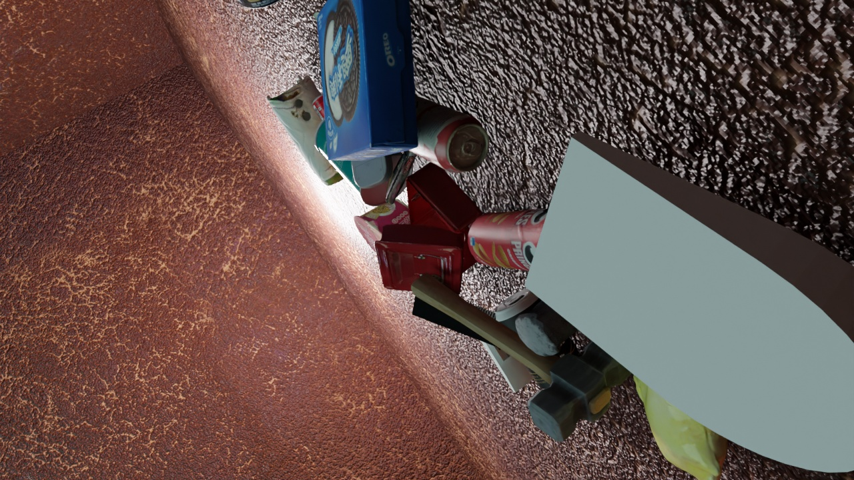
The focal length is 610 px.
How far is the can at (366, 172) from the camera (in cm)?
100.0
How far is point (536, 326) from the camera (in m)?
0.79
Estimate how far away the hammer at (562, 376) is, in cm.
75.4
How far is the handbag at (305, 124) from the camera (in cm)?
119.0
